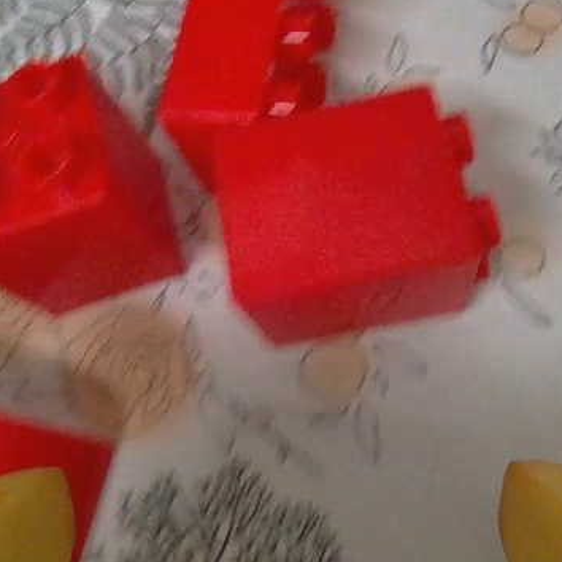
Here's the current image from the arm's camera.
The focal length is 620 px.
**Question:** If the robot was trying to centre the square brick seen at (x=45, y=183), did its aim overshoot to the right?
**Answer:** yes

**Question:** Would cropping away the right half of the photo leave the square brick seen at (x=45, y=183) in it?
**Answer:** yes

